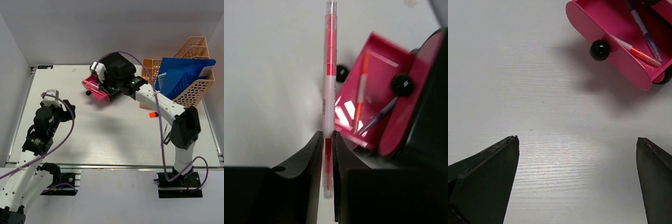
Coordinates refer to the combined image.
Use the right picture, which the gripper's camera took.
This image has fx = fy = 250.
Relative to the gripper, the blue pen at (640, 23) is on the right.
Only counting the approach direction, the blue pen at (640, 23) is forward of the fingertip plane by 288 millimeters.
